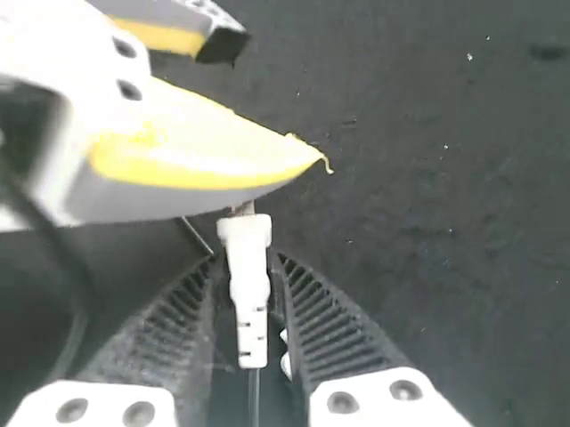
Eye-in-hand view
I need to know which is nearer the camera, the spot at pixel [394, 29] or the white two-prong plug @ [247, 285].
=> The white two-prong plug @ [247, 285].
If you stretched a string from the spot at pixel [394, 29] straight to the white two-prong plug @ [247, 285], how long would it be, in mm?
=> Approximately 194 millimetres.
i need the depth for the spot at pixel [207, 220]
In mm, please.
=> Approximately 188 millimetres.
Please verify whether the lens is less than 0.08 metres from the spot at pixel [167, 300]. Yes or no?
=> No.
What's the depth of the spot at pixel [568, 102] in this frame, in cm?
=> Approximately 23.8 centimetres.
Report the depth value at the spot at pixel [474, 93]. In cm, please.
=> Approximately 23.1 centimetres.
